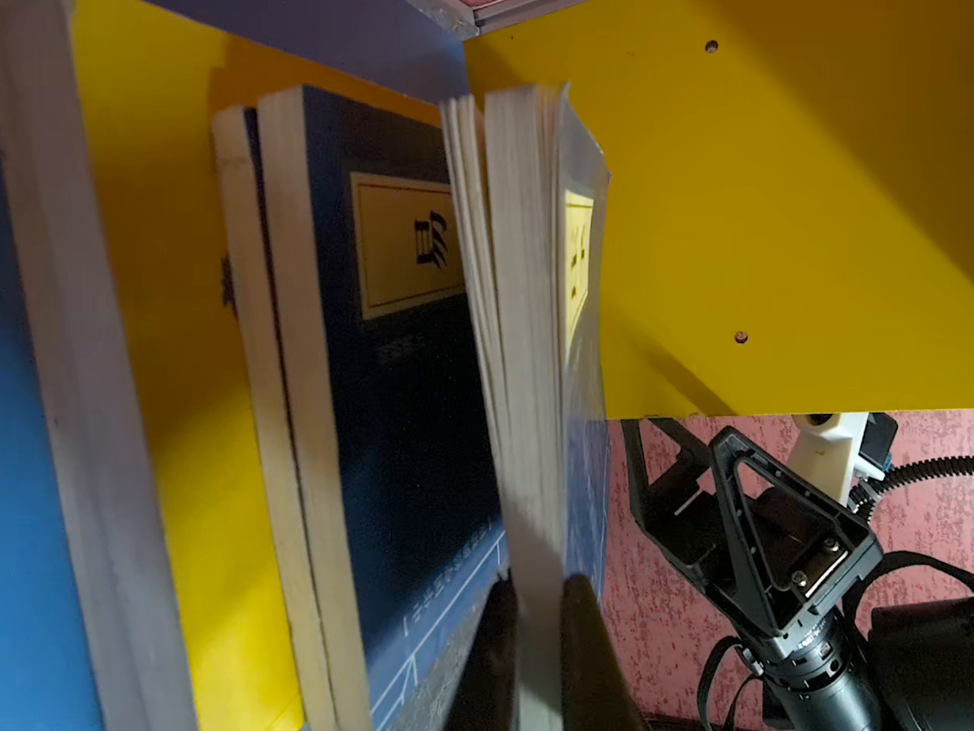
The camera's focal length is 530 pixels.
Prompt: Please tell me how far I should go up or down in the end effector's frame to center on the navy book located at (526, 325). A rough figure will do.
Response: up by 5 cm

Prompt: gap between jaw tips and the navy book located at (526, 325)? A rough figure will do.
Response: roughly 5 cm

